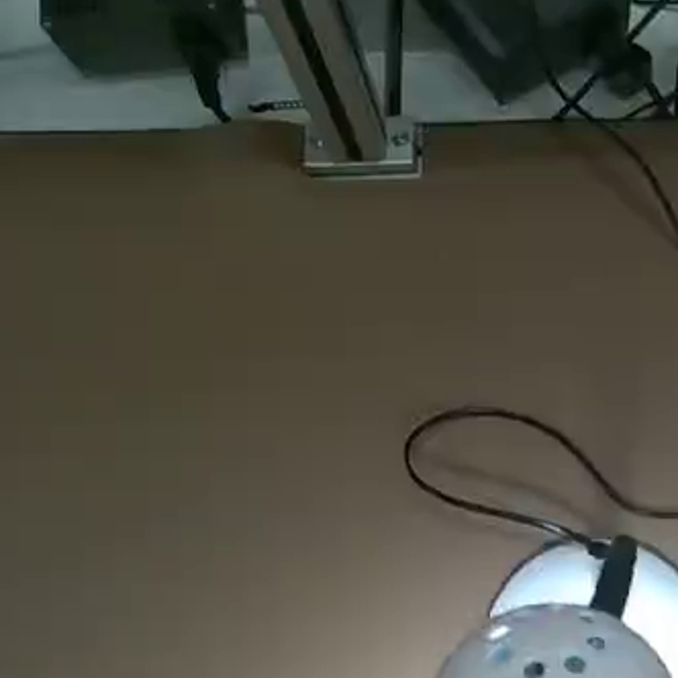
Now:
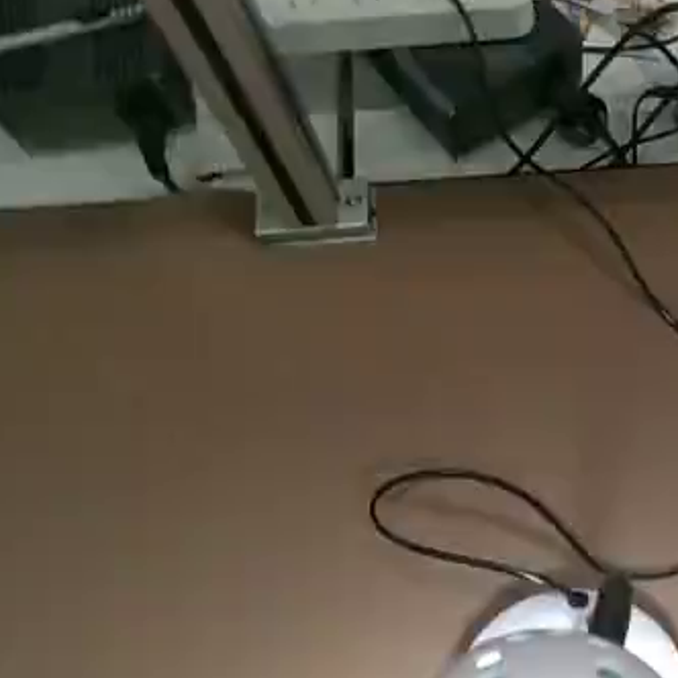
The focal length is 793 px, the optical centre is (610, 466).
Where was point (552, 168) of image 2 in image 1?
[596, 115]
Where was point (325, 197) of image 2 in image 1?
[375, 134]
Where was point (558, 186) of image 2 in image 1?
[602, 132]
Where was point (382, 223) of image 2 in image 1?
[428, 162]
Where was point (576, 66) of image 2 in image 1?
[624, 16]
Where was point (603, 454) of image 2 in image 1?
[635, 395]
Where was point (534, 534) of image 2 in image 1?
[564, 475]
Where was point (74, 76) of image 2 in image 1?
[132, 2]
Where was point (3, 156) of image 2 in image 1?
[58, 79]
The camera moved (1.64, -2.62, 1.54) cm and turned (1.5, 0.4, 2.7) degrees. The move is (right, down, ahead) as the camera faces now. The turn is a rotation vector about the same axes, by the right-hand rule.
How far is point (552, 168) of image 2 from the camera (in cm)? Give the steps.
Same point in image 1: (596, 115)
Lens distortion: small
Corrected for the turn = (596, 115) rotated by (-1.5, -0.4, -2.7) degrees = (575, 141)
Shift in y = 141 - 168 = -27 px
Pixels from centre = 141 - 466 = -325 px
Depth = (focal length * move down - pixels from centre * move ahead) / shift = (793 * (-2.62) - (-325) * 1.54) / (-27) = (-2077.66 - (-500.5)) / (-27) = -1577.16 / (-27) = 58.4 cm
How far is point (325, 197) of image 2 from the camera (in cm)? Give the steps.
Same point in image 1: (375, 134)
Lens distortion: small
Corrected for the turn = (375, 134) rotated by (-1.5, -0.4, -2.7) degrees = (357, 169)
Shift in x = 357 - 325 = 32 px
Pixels from centre = 357 - 610 = -253 px
Depth = (focal length * move right - pixels from centre * move ahead) / shift = (793 * 1.64 - (-253) * 1.54) / 32 = (1300.52 - (-389.62)) / 32 = 1690.14 / 32 = 52.8 cm
